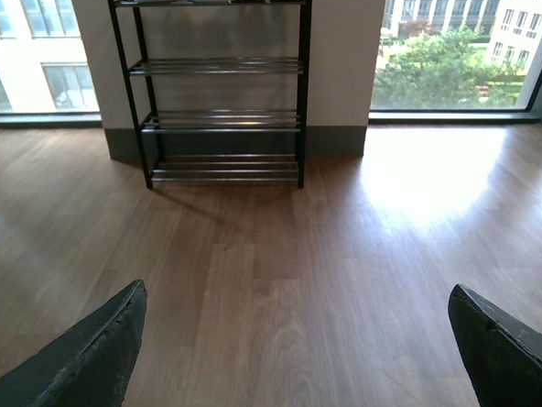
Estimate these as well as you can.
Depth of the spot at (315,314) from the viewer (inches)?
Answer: 30.1 inches
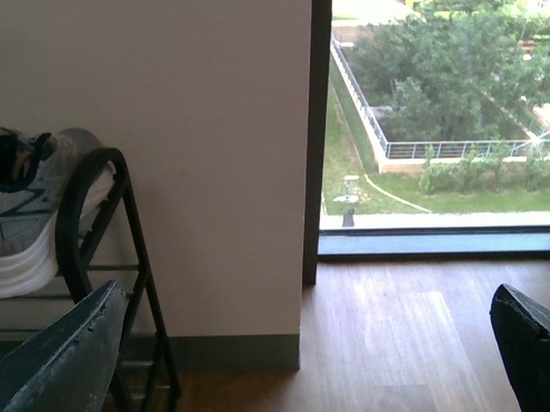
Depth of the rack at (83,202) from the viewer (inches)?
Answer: 16.9 inches
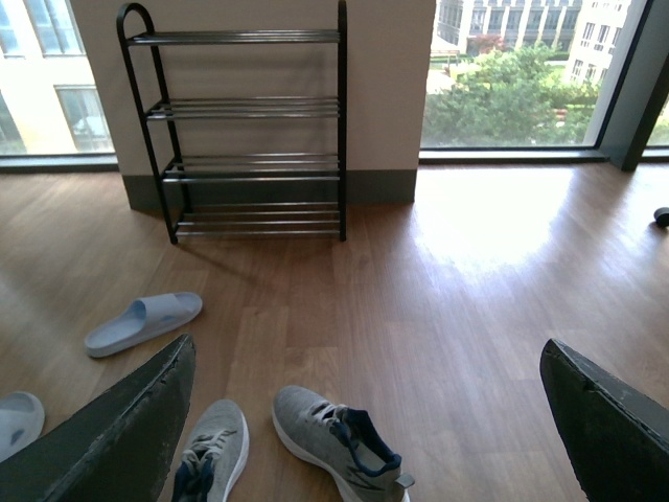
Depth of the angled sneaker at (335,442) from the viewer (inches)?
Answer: 21.2 inches
